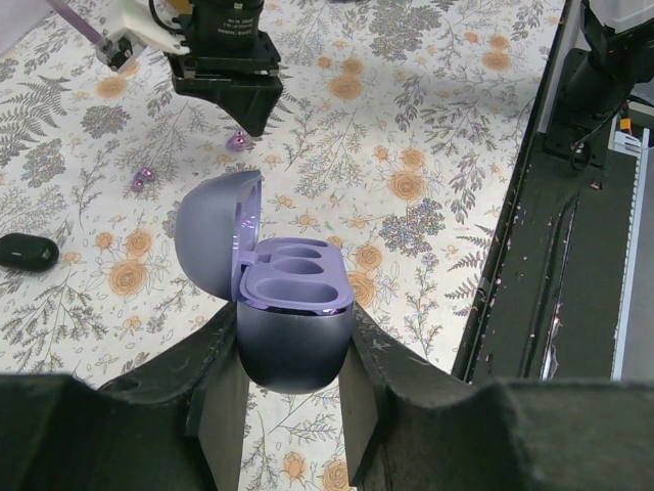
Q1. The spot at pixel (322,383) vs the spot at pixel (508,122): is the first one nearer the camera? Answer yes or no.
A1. yes

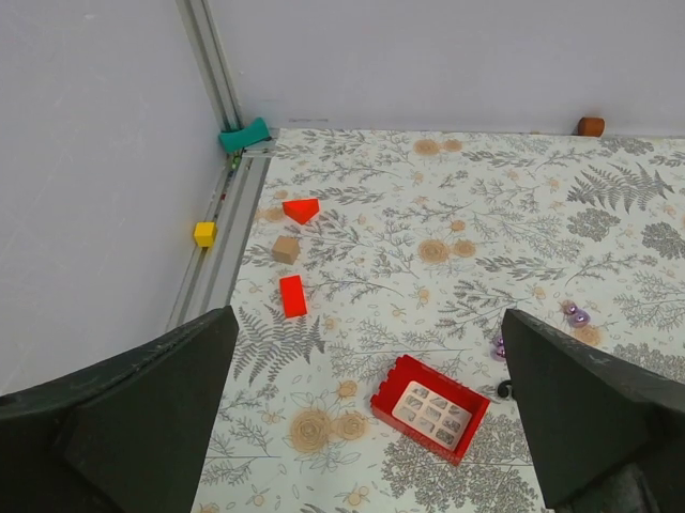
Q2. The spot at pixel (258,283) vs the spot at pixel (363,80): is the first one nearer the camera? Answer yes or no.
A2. yes

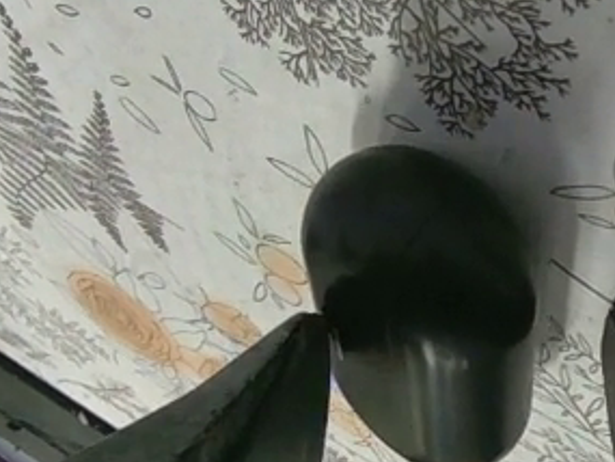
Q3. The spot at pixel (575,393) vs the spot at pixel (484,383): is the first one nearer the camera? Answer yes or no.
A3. no

